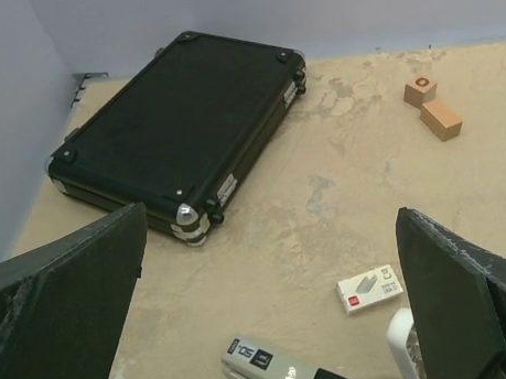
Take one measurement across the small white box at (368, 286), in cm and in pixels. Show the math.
Physical size ≈ 2.8 cm
Opposite edges: (364, 273), (375, 303)
Size in pixels = √((375 − 364)² + (303 − 273)²) = 32 px
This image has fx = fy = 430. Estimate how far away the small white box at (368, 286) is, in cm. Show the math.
Distance from the camera = focal length × physical size ÷ size in pixels = 430 × 2.8 ÷ 32 = 37.6 cm
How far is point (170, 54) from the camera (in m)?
0.607
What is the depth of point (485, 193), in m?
0.476
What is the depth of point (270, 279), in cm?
42.7
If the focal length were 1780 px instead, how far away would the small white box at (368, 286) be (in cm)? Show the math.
Distance from the camera = focal length × physical size ÷ size in pixels = 1780 × 2.8 ÷ 32 = 155.8 cm
